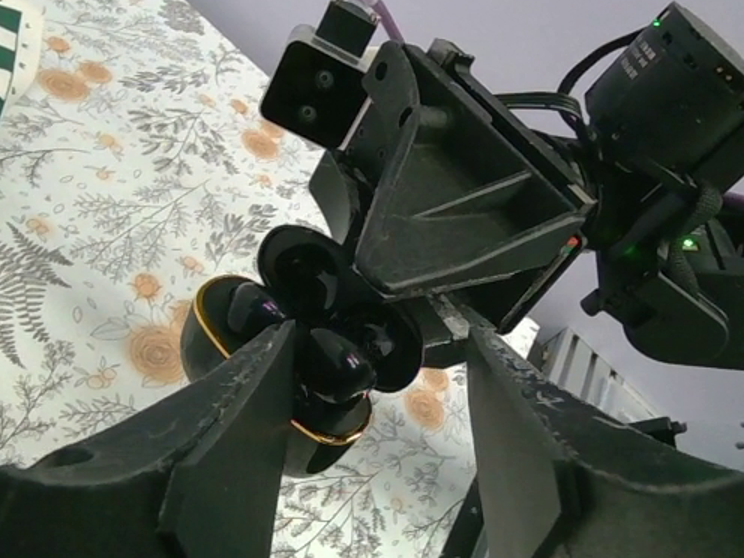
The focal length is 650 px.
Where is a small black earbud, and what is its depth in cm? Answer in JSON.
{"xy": [254, 314], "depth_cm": 15.2}
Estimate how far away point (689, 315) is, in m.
0.28
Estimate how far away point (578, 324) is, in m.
0.75
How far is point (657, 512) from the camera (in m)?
0.05
